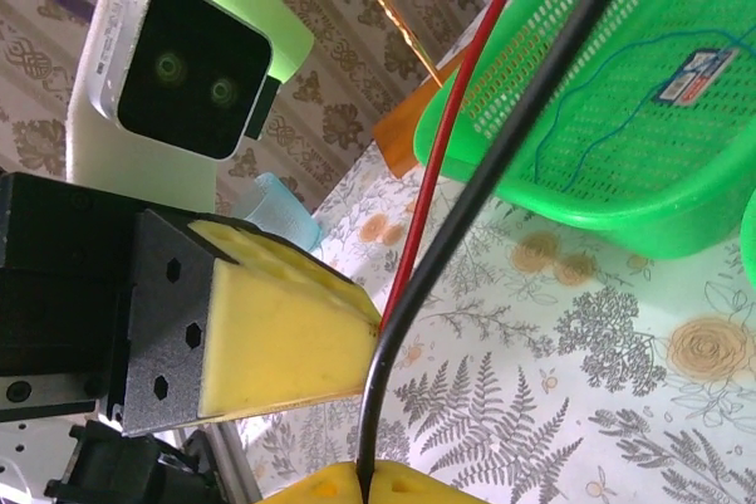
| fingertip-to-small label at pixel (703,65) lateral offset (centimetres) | 26.7 right |
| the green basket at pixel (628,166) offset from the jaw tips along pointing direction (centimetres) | 31.1 |
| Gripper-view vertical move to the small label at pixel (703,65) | up |
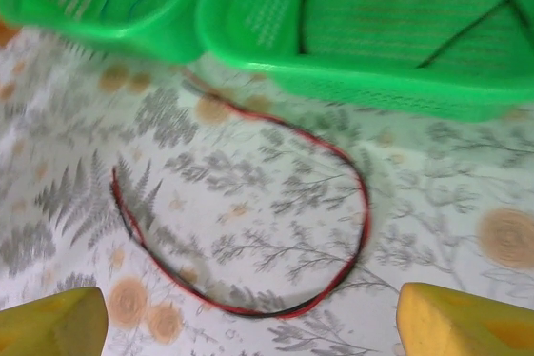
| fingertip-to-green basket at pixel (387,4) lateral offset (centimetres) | 13.0 right |
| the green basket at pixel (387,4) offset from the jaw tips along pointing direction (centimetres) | 29.6 |
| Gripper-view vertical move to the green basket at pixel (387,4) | up |
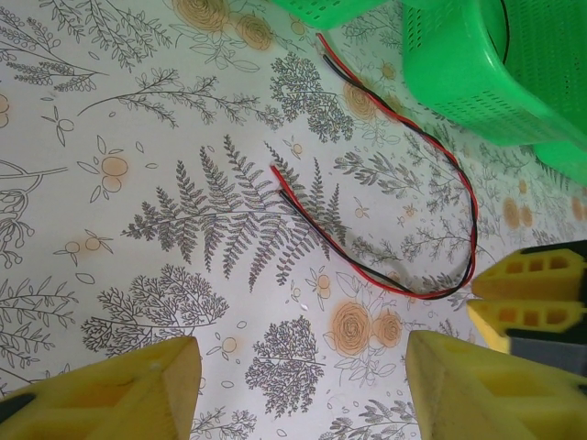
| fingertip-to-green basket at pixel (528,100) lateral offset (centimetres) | 17.9 right |
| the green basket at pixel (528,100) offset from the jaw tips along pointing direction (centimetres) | 22.2 |
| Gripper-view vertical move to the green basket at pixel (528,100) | up |
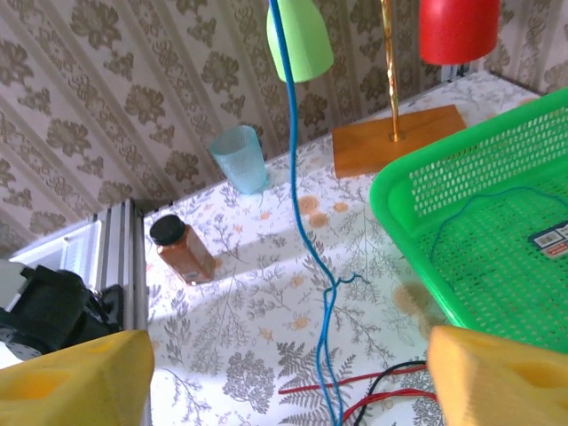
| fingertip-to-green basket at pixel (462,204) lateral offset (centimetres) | 23.0 right |
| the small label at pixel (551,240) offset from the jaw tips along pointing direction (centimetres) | 26.6 |
